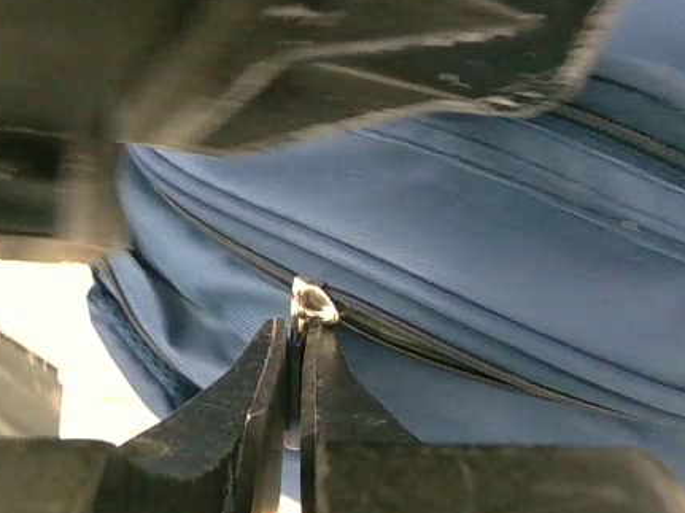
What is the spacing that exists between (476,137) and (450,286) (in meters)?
0.037

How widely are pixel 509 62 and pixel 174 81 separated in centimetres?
5.6

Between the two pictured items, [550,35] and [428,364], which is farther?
[428,364]

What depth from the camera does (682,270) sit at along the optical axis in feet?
0.484

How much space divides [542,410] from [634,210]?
2.13 inches

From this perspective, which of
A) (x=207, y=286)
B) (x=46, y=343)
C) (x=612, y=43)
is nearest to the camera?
(x=612, y=43)

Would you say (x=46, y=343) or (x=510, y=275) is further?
(x=46, y=343)

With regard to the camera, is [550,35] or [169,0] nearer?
[169,0]

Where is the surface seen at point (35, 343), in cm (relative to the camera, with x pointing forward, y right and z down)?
(34.8, -17.5, 5.0)

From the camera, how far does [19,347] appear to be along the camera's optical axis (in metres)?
0.349

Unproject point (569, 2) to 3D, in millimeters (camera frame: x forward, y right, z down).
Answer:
(81, 29, -33)

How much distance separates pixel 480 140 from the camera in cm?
15.2

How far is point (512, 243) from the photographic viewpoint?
0.501ft

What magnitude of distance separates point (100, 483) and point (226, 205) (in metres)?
0.138

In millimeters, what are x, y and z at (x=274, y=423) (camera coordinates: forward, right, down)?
(88, -10, 24)

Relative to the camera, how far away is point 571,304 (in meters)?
0.151

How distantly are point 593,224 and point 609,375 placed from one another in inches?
1.44

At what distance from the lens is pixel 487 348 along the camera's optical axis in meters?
0.156

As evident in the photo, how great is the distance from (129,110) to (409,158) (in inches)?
3.87

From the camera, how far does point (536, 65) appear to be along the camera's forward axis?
101mm

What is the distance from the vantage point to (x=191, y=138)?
0.077 metres

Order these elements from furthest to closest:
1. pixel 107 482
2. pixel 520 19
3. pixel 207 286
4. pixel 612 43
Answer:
pixel 207 286, pixel 612 43, pixel 520 19, pixel 107 482

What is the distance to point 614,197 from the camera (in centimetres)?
14.8
